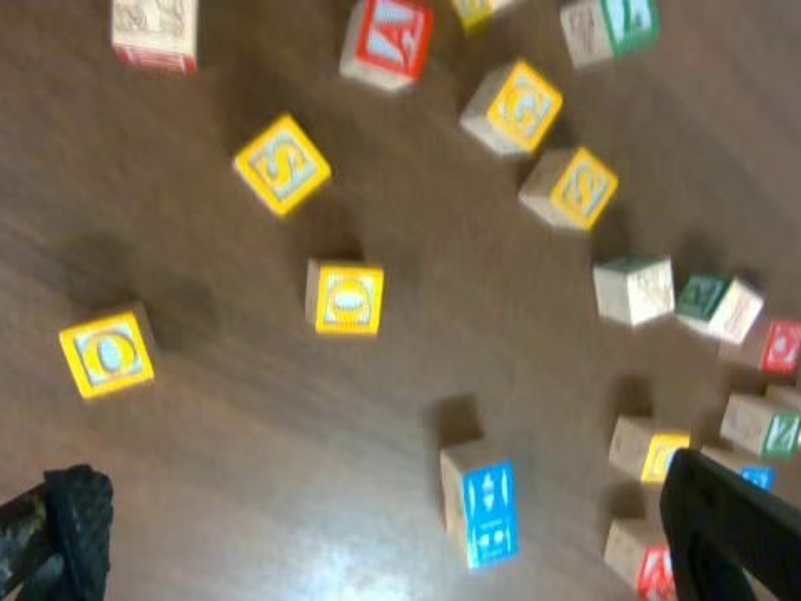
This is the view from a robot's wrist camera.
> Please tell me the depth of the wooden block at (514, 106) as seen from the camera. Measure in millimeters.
254 millimeters
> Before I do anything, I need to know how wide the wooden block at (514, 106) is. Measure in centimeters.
4.1 centimeters
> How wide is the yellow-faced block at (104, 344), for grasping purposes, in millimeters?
32 millimeters
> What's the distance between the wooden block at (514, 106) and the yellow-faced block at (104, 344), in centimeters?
21.3 centimeters
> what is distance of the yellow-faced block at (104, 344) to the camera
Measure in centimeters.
22.7 centimeters
